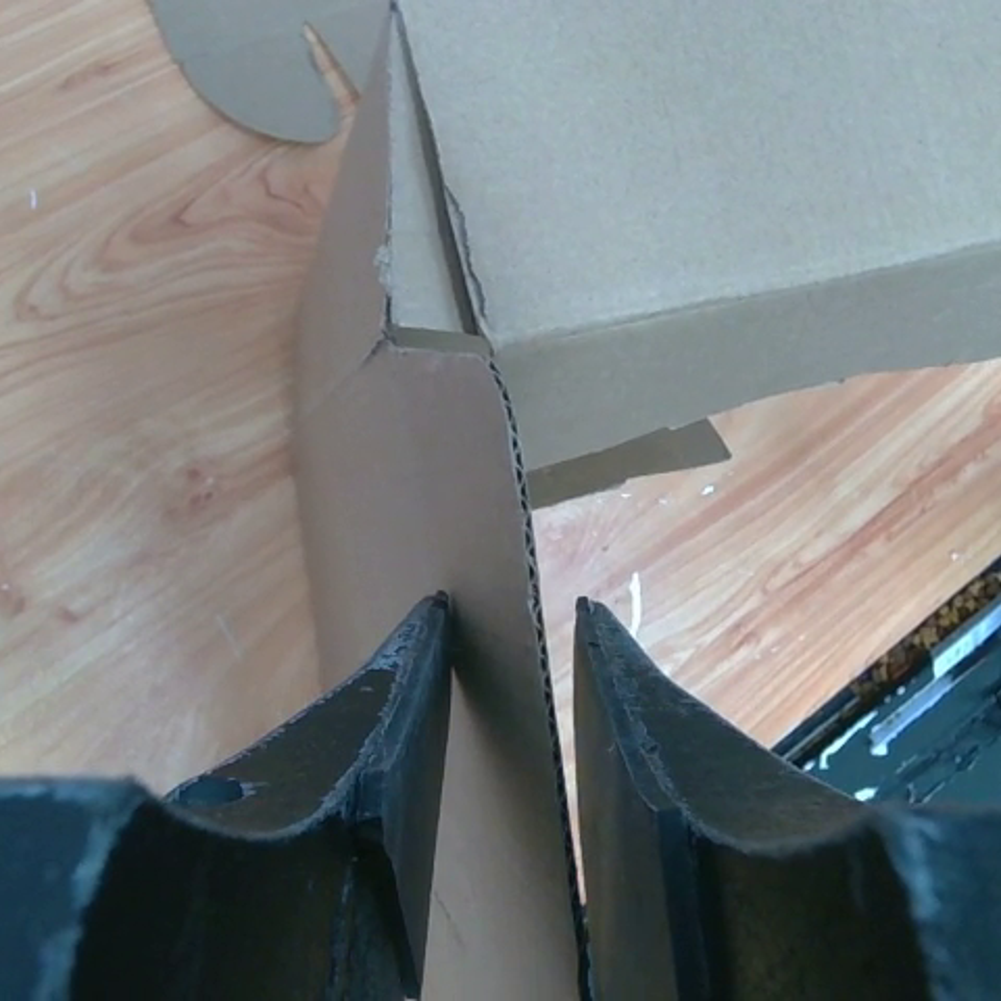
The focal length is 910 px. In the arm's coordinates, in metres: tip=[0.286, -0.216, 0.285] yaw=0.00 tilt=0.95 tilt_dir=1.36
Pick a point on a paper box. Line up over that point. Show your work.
Paper box: at (697, 207)
Going straight down, the gripper lands at: (345, 560)
Gap right in the image ≈ 0.037 m
Gap up in the image ≈ 0.075 m
Image right, in the arm's axes = (cos(yaw), sin(yaw)) = (cos(0.00), sin(0.00)) = (1.000, 0.000)
Image up, in the arm's axes = (-sin(yaw), cos(yaw)) = (0.000, 1.000)
Move = gap right * image right + gap up * image up = 0.037 * (1.000, 0.000) + 0.075 * (0.000, 1.000) = (0.037, 0.075) m
Goal = tip + move = (0.286, -0.216) + (0.037, 0.075) = (0.323, -0.141) m
Distance to move = sqrt(0.037^2 + 0.075^2) = 0.084 m
Lined up before moving (within 0.02 m)? 0.084 >= 0.02, so no
